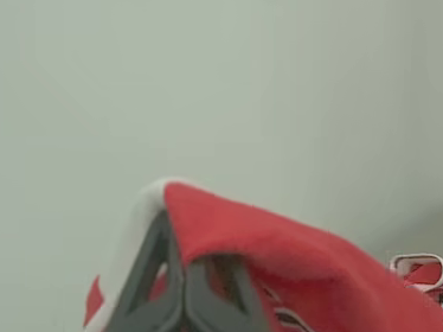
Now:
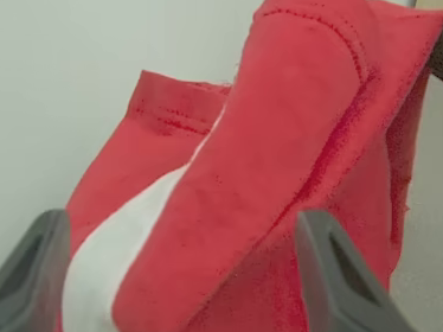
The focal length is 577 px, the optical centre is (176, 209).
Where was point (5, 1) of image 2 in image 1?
[137, 177]
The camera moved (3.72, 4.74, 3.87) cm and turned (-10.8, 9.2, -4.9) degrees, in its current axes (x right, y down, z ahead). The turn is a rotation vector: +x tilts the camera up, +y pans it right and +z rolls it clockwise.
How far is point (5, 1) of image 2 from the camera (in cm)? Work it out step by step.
In image 1: (137, 177)
Lens distortion: small
Corrected for the turn = (137, 177) rotated by (10.8, -9.2, 4.9) degrees = (47, 56)
Shift in y = 56 - 1 = 55 px
Pixels from centre = 56 - 209 = -153 px
Depth = (focal length * move down - pixels from centre * move ahead) / shift = (577 * 4.74 - (-153) * 3.87) / 55 = (2734.98 - (-592.11)) / 55 = 3327.09 / 55 = 60.5 cm
